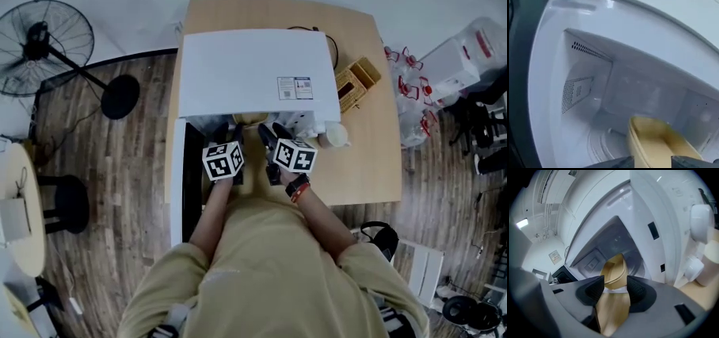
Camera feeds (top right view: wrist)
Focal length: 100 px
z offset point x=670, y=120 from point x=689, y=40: 26 cm
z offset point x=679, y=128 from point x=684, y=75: 19 cm
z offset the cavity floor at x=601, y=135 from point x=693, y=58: 16 cm
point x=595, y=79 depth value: 31 cm
